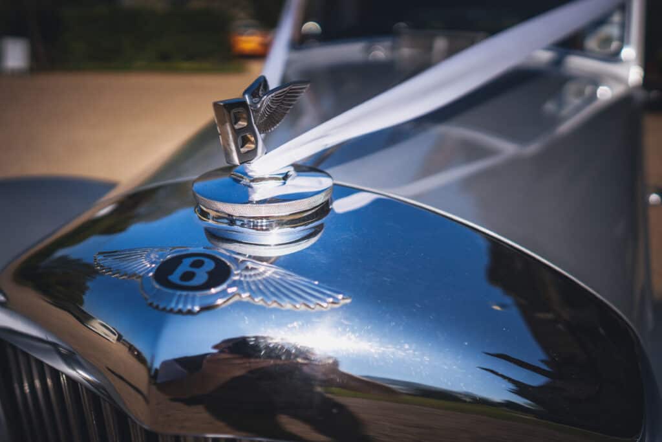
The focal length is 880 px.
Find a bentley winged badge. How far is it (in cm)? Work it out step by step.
Location: (213, 279)
Edge pixels: (94, 263), (348, 299)
Span in the image = sqrt((348 - 94)^2 + (299 - 263)^2) = 257 px
Real span ≈ 13.7 cm
Distance = focal length * real span / span in the image = 880 * 13.7 / 257 = 46.9 cm
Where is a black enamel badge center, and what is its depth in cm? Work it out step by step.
Location: (192, 272)
Edge pixels: (154, 274), (231, 270)
Span in the image = sqrt((231 - 154)^2 + (274 - 270)^2) = 77 px
Real span ≈ 4.1 cm
Distance = focal length * real span / span in the image = 880 * 4.1 / 77 = 46.9 cm
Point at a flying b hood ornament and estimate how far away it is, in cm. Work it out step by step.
Location: (263, 193)
Edge pixels: (253, 81), (266, 243)
Span in the image = sqrt((266 - 253)^2 + (243 - 81)^2) = 163 px
Real span ≈ 9.3 cm
Distance = focal length * real span / span in the image = 880 * 9.3 / 163 = 50.2 cm
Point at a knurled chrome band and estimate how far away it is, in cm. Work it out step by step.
Location: (264, 206)
Edge pixels: (202, 208), (330, 197)
Span in the image = sqrt((330 - 202)^2 + (208 - 197)^2) = 128 px
Real span ≈ 7.3 cm
Distance = focal length * real span / span in the image = 880 * 7.3 / 128 = 50.2 cm
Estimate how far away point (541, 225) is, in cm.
55.9
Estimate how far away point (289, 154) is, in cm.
52.8
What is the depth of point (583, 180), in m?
0.630
